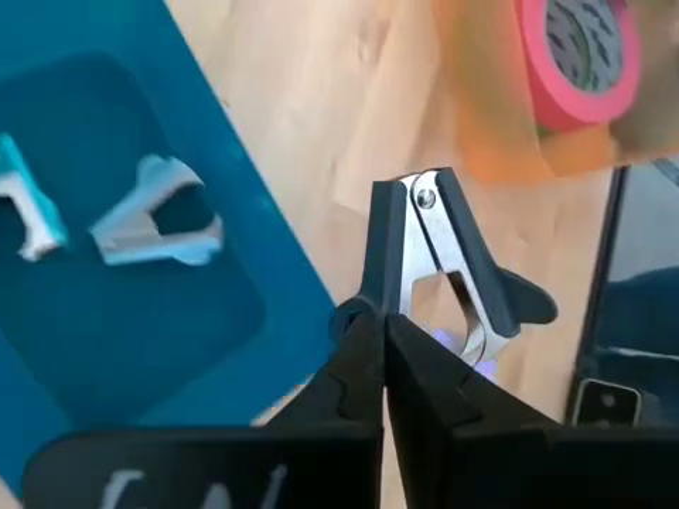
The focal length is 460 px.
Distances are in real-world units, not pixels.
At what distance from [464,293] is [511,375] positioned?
23.8cm

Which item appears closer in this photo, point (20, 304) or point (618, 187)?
point (20, 304)

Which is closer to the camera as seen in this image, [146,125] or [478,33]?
[146,125]

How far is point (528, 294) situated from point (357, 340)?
66 mm

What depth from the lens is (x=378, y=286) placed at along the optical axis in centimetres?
11.4

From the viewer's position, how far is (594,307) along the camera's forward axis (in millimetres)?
375

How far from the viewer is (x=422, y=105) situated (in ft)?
1.000

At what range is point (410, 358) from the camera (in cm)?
8.0

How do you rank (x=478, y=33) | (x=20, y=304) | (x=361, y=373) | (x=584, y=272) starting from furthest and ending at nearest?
(x=584, y=272) → (x=478, y=33) → (x=20, y=304) → (x=361, y=373)

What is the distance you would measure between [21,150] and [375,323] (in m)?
0.189

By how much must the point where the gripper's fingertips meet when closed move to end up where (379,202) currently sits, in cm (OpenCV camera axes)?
(-0.1, -3.3, 0.7)

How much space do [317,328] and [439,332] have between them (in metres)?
0.124

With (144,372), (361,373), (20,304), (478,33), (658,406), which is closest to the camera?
(361,373)

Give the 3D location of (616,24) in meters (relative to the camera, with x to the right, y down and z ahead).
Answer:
(0.193, -0.160, 0.317)

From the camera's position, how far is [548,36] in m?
0.286

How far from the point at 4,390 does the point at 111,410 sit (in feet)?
0.175

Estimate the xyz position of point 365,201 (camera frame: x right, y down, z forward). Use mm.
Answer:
(16, -32, 282)

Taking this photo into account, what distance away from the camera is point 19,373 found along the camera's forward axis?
0.187 meters

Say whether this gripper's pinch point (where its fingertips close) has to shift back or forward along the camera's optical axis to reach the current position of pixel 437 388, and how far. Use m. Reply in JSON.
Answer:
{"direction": "back", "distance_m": 0.041}

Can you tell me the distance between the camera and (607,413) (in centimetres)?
32.6

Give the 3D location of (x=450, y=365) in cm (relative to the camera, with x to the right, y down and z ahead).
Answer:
(1.9, 1.9, 7.7)

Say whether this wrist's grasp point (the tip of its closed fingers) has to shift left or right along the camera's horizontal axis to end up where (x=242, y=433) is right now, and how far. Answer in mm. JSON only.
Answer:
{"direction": "left", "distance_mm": 19}

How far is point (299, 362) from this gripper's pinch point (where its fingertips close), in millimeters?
97

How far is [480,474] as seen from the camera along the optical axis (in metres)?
0.049

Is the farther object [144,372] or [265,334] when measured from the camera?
[265,334]

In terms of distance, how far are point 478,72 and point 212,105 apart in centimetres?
18.6

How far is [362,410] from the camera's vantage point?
0.205 feet
